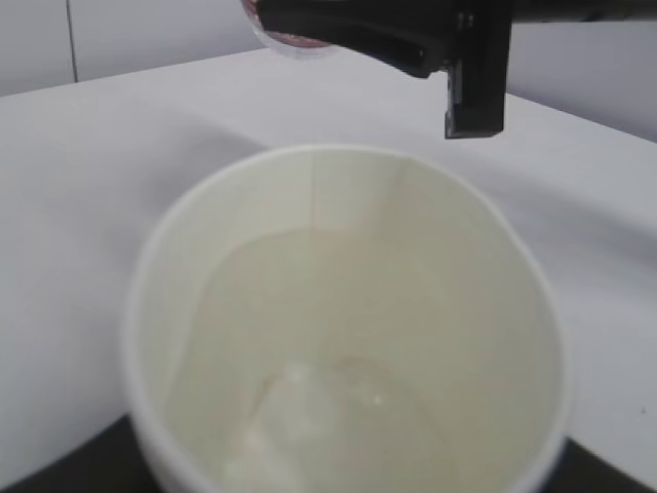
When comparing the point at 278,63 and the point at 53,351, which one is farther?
the point at 278,63

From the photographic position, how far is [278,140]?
14.78 inches

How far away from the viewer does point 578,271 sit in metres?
0.29

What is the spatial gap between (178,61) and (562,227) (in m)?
0.37

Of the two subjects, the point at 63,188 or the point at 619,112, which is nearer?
the point at 63,188

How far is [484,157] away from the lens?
416 millimetres

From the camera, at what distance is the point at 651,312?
27.1 centimetres

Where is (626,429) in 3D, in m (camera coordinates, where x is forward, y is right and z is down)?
(0.201, 0.118, 0.079)

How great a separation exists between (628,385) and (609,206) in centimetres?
19.2

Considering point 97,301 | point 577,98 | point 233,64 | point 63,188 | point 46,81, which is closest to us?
point 97,301

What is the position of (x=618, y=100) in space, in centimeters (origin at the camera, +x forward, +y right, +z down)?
(53.7, 30.6, -13.7)

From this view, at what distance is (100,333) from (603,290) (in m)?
0.26

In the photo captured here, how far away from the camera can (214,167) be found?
1.058 ft

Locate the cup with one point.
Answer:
[349,329]

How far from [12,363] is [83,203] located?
0.11 metres

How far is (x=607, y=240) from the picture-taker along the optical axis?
33.1 cm

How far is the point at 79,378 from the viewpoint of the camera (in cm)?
17.8

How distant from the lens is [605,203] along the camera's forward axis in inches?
14.97
